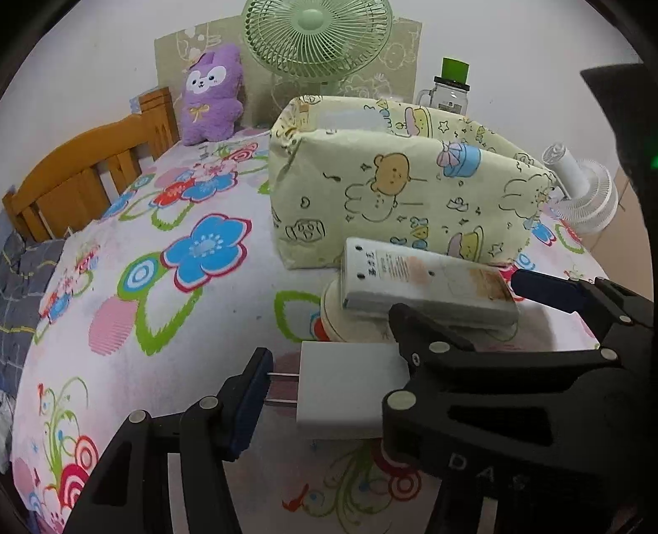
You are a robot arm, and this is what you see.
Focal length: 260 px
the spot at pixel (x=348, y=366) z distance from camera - 0.094 meters
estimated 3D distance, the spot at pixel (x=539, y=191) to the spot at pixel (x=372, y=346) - 0.161 meters
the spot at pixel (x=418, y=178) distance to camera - 0.127 meters
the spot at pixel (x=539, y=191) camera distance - 0.131 meters
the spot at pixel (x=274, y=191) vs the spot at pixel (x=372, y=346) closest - the spot at pixel (x=372, y=346)
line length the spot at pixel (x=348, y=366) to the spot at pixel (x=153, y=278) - 0.178 meters
